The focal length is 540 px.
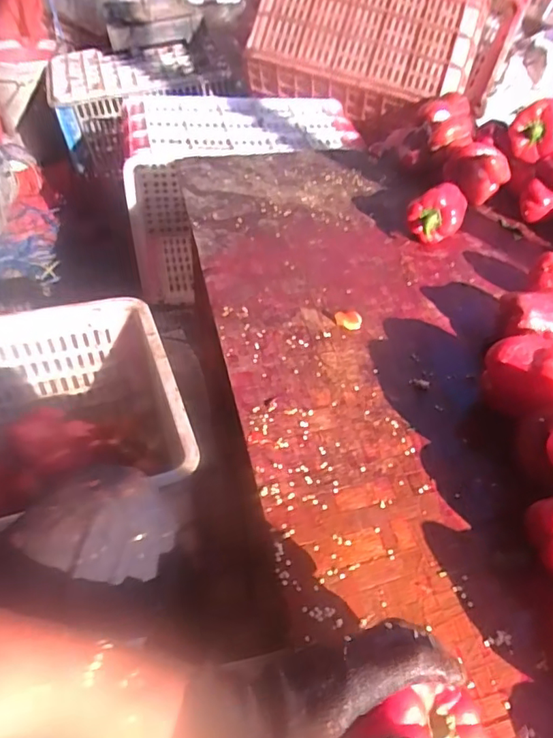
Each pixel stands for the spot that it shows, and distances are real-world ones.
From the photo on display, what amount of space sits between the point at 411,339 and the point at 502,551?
11.69 inches

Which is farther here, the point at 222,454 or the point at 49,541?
the point at 222,454

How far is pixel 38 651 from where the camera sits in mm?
281

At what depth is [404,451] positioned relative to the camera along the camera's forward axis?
21.64 inches

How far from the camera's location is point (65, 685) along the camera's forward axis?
28.1 cm

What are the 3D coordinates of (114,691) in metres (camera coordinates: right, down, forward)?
(-0.089, 0.178, 0.287)

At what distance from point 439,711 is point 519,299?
18.97 inches

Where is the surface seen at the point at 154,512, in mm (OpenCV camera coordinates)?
(-96, 116, 426)

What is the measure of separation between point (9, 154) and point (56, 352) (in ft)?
3.718

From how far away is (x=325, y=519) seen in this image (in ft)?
1.610

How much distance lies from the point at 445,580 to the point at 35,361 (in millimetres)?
660

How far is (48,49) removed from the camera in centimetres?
144.0

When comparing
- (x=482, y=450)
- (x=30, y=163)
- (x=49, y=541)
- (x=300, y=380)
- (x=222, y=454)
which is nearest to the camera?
(x=49, y=541)

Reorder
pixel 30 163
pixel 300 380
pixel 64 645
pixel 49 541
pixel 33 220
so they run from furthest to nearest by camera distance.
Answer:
pixel 30 163, pixel 33 220, pixel 300 380, pixel 49 541, pixel 64 645

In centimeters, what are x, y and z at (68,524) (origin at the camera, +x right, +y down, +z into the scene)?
(-15.1, 11.5, 39.4)

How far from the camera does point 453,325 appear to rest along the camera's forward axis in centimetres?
70.5

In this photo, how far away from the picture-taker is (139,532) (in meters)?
0.408

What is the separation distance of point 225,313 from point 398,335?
8.75 inches

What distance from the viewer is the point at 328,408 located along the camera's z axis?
0.593 m

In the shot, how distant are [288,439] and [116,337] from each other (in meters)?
0.402

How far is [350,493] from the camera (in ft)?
1.685

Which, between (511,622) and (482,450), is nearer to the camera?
(511,622)

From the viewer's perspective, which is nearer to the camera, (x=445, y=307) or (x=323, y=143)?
(x=445, y=307)
